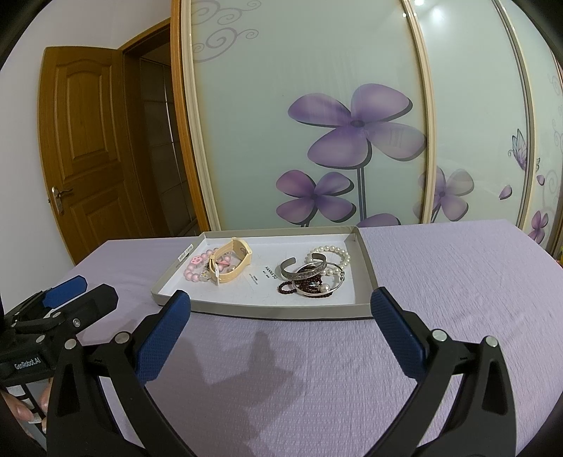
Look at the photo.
lens-to-shallow grey tray @ (x=366, y=260) distance:
29 centimeters.
distant one of the point at (x=197, y=257), the silver cuff @ (x=299, y=270):
The point at (x=197, y=257).
the lilac tablecloth @ (x=457, y=281) range from camera:
23 centimeters.
the point at (x=97, y=190) depth beyond the sliding wardrobe door @ (x=317, y=105):
43 centimeters.
distance the shallow grey tray @ (x=366, y=260) to the point at (x=179, y=150):
259 centimeters.
distance the point at (x=274, y=406) to the silver cuff @ (x=299, y=270):
19 centimeters.
farthest of the point at (x=321, y=366) and the point at (x=391, y=313):
The point at (x=321, y=366).
distant one of the point at (x=274, y=406), the point at (x=438, y=306):
The point at (x=438, y=306).
